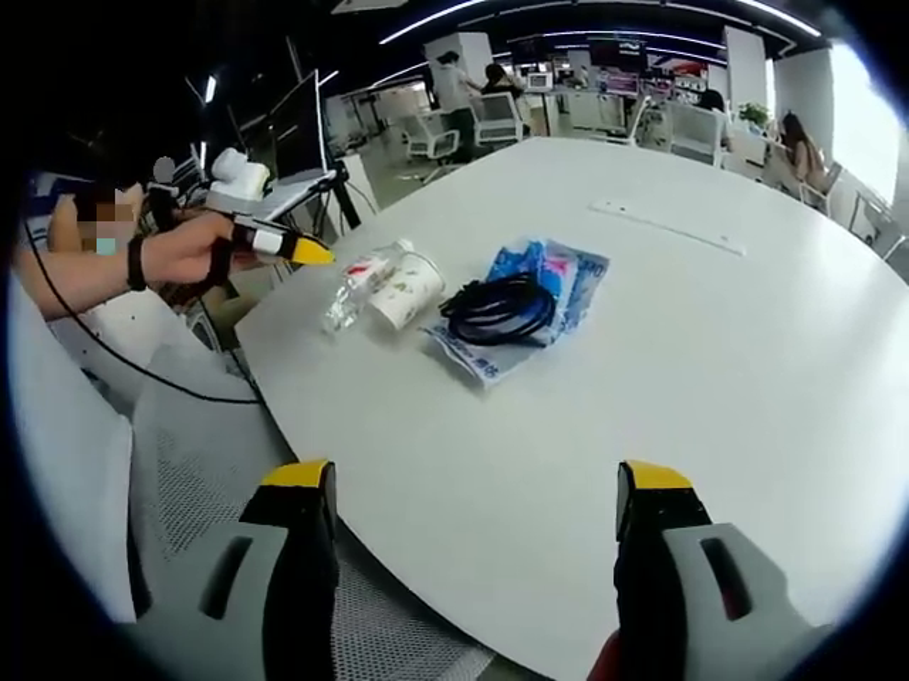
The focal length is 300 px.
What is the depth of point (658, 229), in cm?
39.9
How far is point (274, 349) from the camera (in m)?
0.386
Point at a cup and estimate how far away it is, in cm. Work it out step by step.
Location: (415, 284)
Edges: (384, 317), (432, 262)
Apparent size = √((432 - 384)² + (317 - 262)²) = 73 px
True size ≈ 8.3 cm
Depth = focal length × true size / apparent size = 300 × 8.3 / 73 = 34.1 cm
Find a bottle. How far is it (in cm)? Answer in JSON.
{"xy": [361, 280], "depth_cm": 36.4}
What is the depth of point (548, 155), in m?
0.765
